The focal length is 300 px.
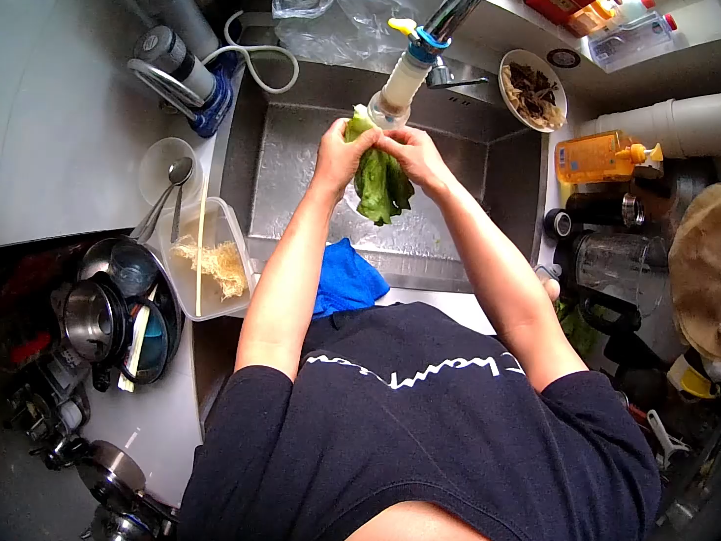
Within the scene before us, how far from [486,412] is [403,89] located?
280 mm

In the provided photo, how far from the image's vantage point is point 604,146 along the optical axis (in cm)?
38.6

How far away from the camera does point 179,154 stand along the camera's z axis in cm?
41.1

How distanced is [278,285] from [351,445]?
0.657 feet

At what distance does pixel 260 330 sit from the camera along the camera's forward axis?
0.306m

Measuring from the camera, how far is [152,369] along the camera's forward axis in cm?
39.9

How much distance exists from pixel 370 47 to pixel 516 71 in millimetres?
309

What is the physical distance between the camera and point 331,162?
0.358 metres

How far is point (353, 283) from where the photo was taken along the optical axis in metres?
0.486

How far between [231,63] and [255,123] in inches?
8.61

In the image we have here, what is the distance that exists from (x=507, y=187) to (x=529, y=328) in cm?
67.4

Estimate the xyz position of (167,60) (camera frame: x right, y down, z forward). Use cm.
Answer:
(-22.1, -23.5, 23.0)

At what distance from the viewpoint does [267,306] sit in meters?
0.317

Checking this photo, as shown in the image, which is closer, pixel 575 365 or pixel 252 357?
pixel 575 365

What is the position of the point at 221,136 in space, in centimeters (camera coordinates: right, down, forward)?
(-23.0, -21.8, 42.8)

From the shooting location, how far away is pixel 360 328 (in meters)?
0.382

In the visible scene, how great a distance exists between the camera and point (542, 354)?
0.830 ft

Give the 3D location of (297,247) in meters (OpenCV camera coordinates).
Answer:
(-0.073, -0.026, 0.344)

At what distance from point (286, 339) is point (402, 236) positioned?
47.1 centimetres
